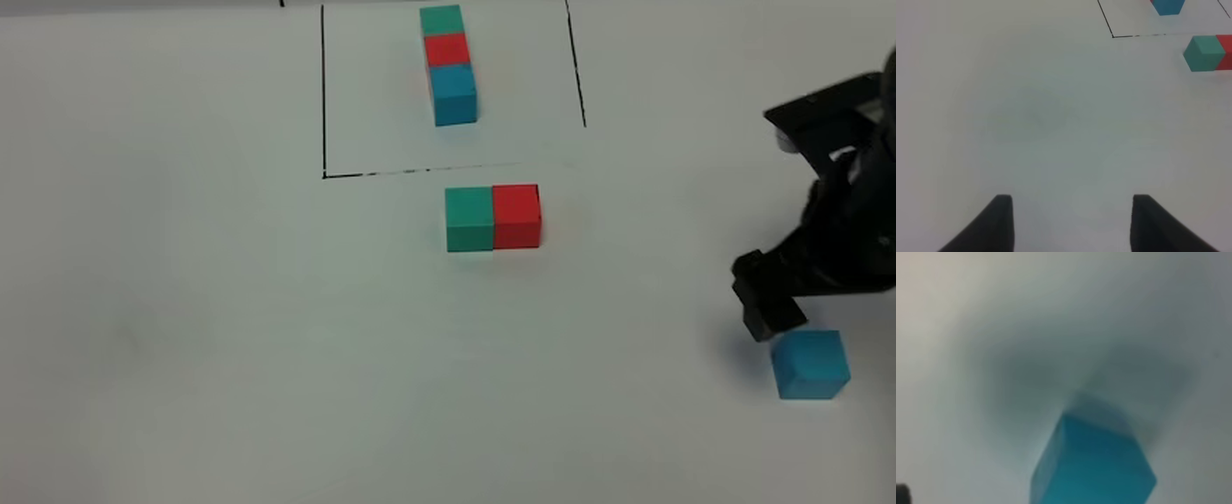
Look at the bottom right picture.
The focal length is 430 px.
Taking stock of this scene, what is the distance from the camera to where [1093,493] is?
0.526 feet

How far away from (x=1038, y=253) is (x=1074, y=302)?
0.076ft

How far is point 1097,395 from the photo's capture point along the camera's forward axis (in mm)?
188

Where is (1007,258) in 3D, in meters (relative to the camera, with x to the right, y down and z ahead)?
(-0.022, -0.046, 0.171)

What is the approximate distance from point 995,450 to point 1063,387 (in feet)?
0.136

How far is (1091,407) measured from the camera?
7.44 inches

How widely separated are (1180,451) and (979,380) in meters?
0.095

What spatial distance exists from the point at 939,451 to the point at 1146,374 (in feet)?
0.314

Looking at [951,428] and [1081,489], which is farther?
[951,428]

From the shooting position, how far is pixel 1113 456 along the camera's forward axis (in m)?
0.166

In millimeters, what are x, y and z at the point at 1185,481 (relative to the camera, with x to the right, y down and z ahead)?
(56, 48, 200)

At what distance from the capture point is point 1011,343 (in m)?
0.180

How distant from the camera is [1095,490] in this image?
0.526 feet

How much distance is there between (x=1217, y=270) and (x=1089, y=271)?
0.051 metres

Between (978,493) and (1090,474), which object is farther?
(978,493)

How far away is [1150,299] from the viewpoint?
0.178 m

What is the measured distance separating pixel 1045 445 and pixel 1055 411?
0.66 inches

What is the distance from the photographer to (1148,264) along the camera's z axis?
175 mm

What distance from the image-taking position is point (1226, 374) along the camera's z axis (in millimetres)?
188

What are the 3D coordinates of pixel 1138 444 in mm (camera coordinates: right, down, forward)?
(33, 30, 193)

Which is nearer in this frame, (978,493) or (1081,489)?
(1081,489)
